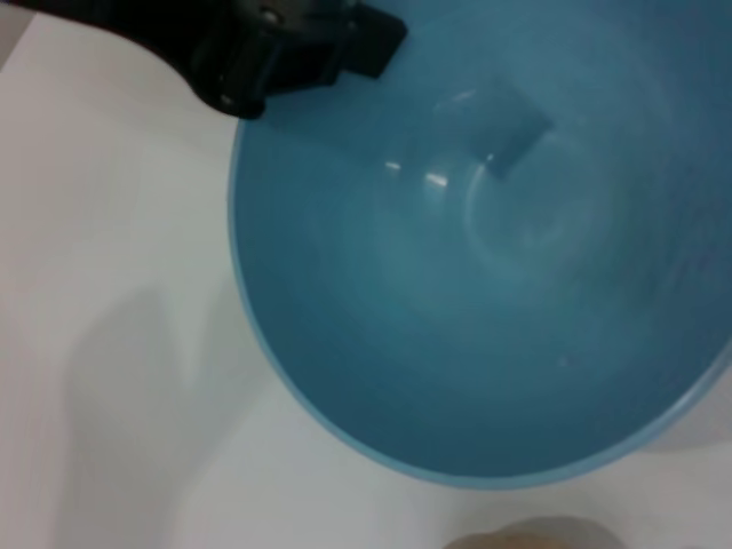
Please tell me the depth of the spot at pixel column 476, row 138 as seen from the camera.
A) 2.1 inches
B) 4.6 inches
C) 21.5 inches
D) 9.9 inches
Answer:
D
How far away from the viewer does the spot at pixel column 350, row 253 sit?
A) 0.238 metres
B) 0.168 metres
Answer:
A
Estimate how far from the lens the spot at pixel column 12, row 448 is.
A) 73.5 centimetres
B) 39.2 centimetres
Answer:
B
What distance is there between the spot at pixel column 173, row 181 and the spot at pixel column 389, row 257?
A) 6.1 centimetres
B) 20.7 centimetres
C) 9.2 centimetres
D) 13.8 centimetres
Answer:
B
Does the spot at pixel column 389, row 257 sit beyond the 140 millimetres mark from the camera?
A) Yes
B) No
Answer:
A
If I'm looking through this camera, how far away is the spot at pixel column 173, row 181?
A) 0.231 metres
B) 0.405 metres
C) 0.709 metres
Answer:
B
